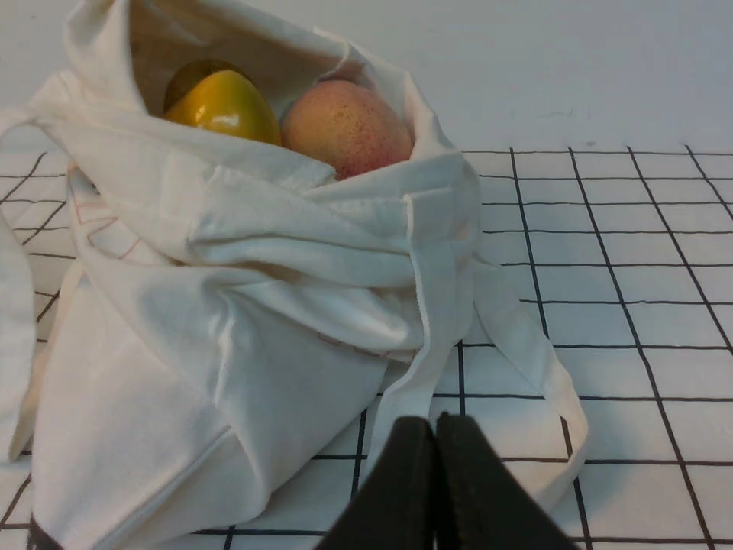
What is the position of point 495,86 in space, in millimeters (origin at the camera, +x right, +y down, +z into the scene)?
(100, -146, 536)

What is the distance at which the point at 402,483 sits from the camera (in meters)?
0.085

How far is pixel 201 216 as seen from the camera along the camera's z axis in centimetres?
23.9

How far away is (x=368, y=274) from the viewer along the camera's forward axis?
266 millimetres

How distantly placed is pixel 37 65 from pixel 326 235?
1.239ft

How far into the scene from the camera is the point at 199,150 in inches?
9.67

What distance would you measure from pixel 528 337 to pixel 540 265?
0.276 ft

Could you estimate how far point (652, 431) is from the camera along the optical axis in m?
0.314

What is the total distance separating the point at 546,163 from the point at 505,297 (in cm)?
19.1

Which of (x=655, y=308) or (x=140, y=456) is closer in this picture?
(x=140, y=456)

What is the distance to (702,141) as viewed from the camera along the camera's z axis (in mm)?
566

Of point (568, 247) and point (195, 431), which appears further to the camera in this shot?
point (568, 247)

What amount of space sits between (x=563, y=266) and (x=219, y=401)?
0.263 m

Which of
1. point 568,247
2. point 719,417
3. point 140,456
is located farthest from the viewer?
point 568,247

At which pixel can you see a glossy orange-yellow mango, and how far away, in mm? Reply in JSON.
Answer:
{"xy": [224, 109], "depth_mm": 288}

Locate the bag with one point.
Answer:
[230,305]

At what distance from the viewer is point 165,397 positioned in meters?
0.235

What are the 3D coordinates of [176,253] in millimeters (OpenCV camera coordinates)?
(-66, -7, 244)

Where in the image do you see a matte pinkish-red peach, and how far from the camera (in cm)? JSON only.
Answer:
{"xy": [347, 126], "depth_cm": 33.7}

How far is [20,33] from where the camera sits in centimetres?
50.3
